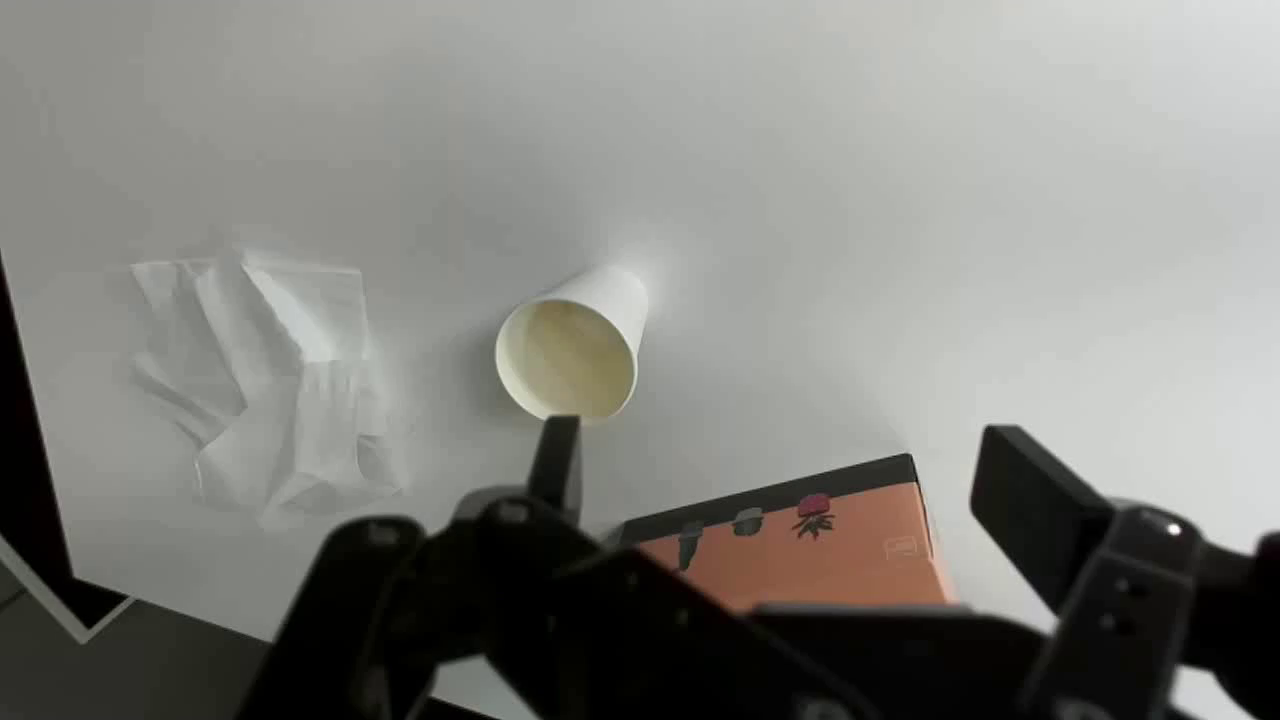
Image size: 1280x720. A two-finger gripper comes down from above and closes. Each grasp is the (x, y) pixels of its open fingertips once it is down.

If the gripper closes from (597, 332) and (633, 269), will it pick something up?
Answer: Yes

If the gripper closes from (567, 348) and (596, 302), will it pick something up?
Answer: No

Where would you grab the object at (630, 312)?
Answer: [[552, 266], [665, 342]]

